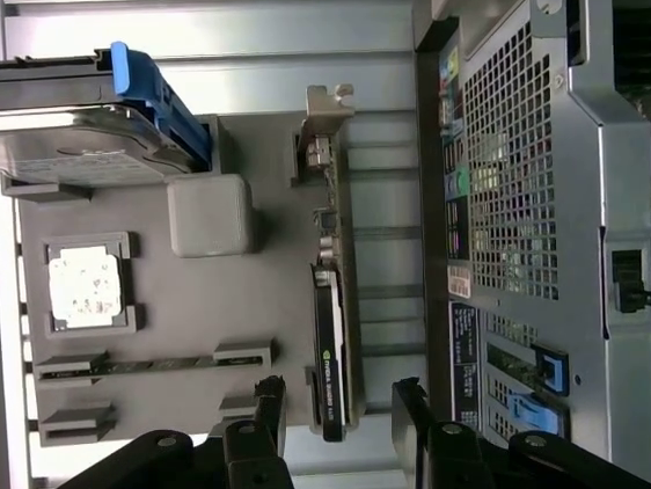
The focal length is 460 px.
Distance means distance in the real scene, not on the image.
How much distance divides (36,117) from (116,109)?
2.7 centimetres

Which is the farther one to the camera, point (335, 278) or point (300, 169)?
point (300, 169)

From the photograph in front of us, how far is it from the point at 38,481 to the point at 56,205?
19.0 cm

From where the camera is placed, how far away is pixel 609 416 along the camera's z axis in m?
0.14

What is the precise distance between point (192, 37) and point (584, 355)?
29.2 cm

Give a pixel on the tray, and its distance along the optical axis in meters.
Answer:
(177, 320), 0.298 meters

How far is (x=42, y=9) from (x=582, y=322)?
0.36 m

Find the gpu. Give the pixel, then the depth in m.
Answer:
(329,331), 0.228 m

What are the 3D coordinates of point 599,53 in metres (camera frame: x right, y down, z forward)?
(0.095, -0.066, 0.160)

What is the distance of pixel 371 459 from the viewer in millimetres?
312

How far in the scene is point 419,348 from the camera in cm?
31.3

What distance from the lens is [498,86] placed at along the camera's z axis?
216 mm

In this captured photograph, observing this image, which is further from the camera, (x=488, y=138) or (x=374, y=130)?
(x=374, y=130)

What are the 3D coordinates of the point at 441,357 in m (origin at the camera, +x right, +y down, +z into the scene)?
(0.075, 0.073, 0.295)

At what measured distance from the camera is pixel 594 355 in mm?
149

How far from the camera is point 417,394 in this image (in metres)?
0.14

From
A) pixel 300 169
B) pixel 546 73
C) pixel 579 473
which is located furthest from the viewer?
pixel 300 169

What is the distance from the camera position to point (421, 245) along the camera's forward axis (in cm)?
31.3

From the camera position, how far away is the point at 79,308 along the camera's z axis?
279 millimetres
